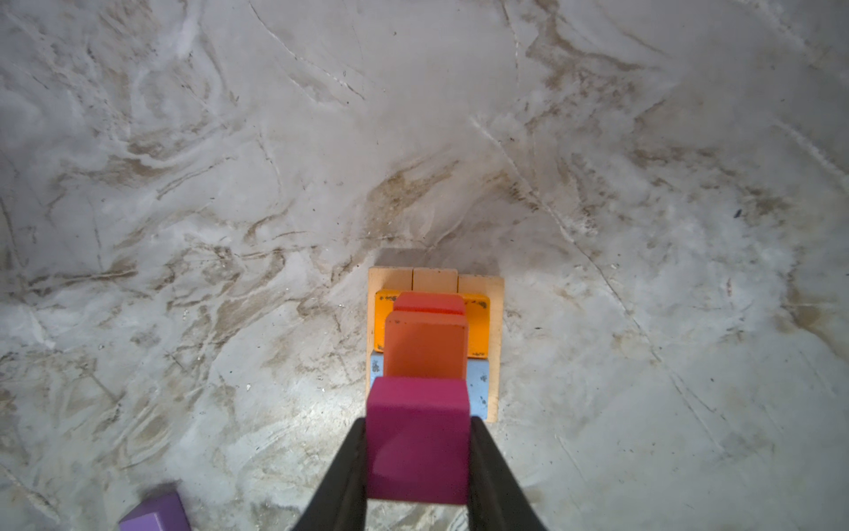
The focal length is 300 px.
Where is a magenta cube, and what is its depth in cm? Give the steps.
Pixel: (417, 410)
Edge pixels: (366, 438), (469, 442)
Size in the image = √((469 - 366)² + (442 - 438)²) = 103 px
Physical size ≈ 2.9 cm
Distance = focal length × physical size / size in the image = 300 × 2.9 / 103 = 8.4 cm
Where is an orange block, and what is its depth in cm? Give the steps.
Pixel: (426, 349)
Edge pixels: (385, 343), (467, 346)
Size in the image = √((467 - 385)² + (346 - 343)²) = 82 px
Physical size ≈ 2.8 cm
Distance = focal length × physical size / size in the image = 300 × 2.8 / 82 = 10.2 cm
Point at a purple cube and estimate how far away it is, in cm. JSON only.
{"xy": [157, 515], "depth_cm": 18.5}
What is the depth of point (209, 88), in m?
0.180
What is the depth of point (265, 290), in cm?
18.5
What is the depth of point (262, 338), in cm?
18.7
